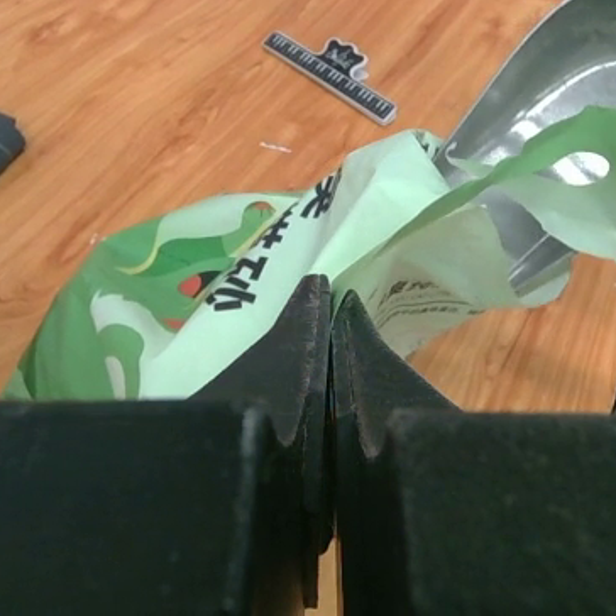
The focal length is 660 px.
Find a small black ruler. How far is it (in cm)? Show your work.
Location: (329, 66)
Edges: (325, 86), (353, 44)
Apparent size = √((353 - 325)² + (86 - 44)²) = 50 px
Physical size ≈ 4.7 cm
Distance from the camera = focal length × physical size / apparent size = 660 × 4.7 / 50 = 62.0 cm
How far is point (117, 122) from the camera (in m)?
0.53
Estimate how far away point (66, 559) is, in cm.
3.0
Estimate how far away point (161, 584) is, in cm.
2.9
